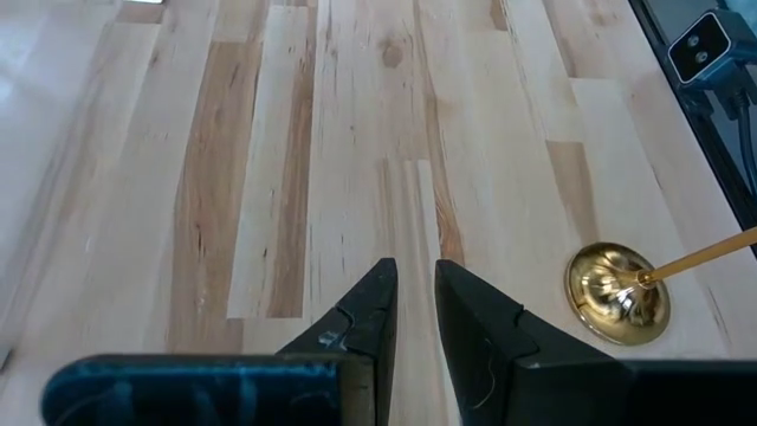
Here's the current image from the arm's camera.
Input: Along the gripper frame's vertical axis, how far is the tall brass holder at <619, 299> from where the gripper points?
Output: Down: 7.5 cm.
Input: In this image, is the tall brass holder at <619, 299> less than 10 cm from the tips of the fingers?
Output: No.
